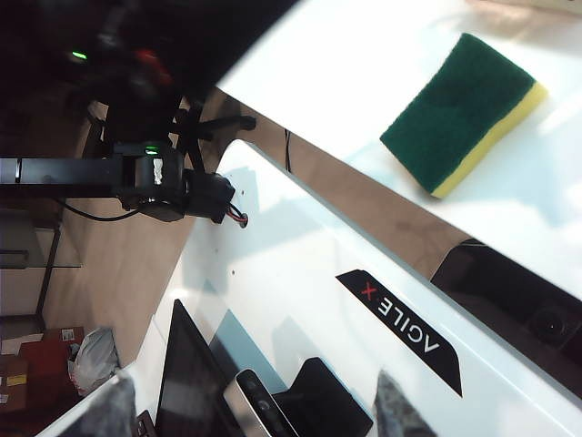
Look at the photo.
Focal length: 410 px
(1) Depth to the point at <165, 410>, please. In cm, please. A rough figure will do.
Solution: The point at <165, 410> sits about 55 centimetres away.
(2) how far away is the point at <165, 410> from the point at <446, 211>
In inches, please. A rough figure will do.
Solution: I'd say 18 inches.
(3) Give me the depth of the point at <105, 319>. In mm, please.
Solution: The camera is 3137 millimetres from the point at <105, 319>.
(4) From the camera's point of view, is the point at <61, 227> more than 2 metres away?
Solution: Yes.
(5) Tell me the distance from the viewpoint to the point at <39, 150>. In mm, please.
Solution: About 3694 millimetres from the camera.
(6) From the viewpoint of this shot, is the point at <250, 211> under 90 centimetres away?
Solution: Yes.
